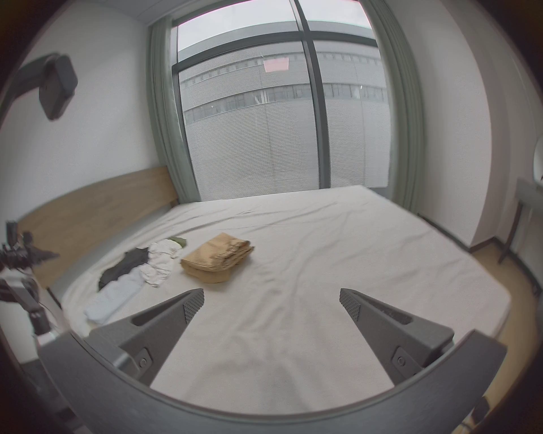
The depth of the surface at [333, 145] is one hundred twenty-one centimetres.
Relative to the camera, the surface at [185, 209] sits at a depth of one hundred twenty-six centimetres.
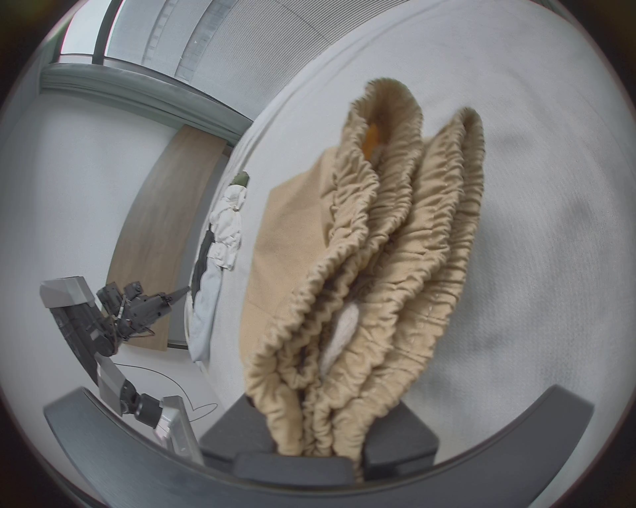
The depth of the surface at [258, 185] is thirty-eight centimetres.
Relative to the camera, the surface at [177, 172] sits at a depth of eighty-five centimetres.
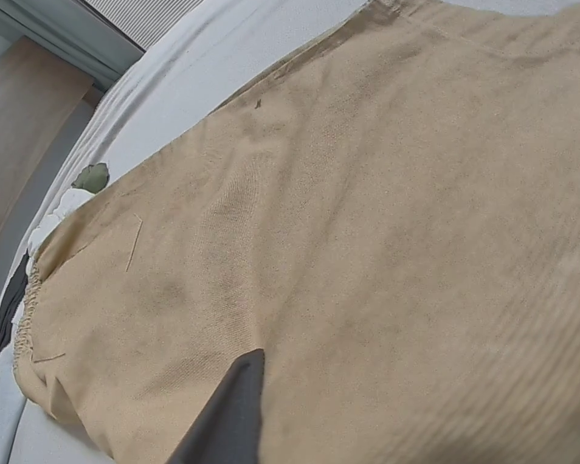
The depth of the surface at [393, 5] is eighteen centimetres.
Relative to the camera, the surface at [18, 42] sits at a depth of eighty-seven centimetres.
